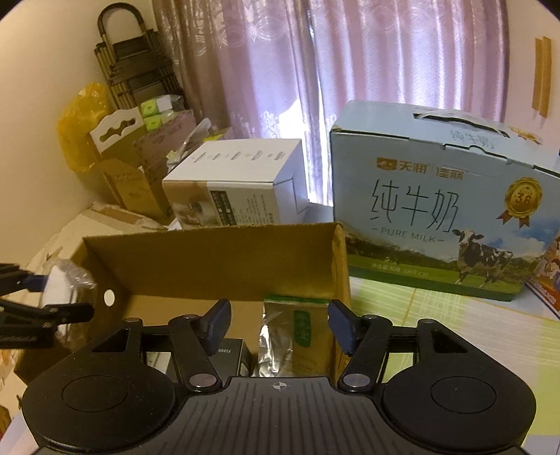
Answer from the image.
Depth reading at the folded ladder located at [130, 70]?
112.3 centimetres
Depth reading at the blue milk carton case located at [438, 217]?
22.2 centimetres
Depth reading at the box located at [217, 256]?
27.3 centimetres
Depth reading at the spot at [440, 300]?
28.2 centimetres
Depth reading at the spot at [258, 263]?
27.3 centimetres
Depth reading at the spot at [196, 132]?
92.0 centimetres
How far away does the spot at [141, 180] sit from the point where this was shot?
89.9 centimetres
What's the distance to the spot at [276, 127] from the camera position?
130.0 centimetres
